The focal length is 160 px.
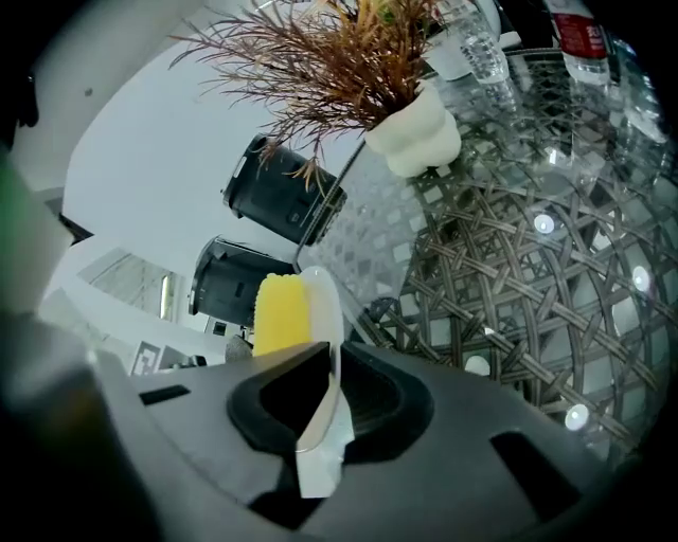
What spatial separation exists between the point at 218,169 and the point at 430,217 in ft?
5.910

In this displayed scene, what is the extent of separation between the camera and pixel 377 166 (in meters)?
0.274

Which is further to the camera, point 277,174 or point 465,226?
point 277,174

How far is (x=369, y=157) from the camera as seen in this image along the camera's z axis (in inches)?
12.19

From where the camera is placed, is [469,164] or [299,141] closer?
[469,164]

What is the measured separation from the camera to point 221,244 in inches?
43.22

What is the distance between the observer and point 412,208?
0.185 meters

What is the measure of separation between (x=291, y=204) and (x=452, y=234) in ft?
3.444

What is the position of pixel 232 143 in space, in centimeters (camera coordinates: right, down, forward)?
(-97.2, -115.6, 109.7)

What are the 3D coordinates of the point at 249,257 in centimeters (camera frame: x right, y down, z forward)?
(-70.3, -8.5, 118.2)

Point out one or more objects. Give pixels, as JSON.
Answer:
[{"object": "plate", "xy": [324, 308]}, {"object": "table", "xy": [510, 265]}]

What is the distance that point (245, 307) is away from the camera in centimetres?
111.9

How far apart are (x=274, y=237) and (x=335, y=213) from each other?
1.526 m

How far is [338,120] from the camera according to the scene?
129 mm

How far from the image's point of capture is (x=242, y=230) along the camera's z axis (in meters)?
1.510

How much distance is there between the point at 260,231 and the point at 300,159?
0.931 meters

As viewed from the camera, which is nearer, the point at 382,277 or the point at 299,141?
the point at 382,277

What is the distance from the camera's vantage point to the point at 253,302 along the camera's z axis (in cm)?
112.4
